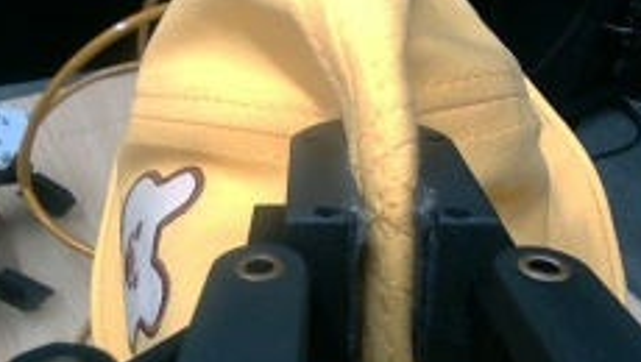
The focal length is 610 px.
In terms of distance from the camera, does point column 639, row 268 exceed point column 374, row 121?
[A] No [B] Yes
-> [B]
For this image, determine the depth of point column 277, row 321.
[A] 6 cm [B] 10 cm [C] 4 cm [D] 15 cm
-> [A]
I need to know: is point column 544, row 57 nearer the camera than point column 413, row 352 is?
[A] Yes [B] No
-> [B]
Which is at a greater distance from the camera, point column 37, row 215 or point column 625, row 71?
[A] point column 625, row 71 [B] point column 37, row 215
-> [A]
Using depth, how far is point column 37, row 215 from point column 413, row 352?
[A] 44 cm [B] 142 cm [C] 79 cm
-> [A]
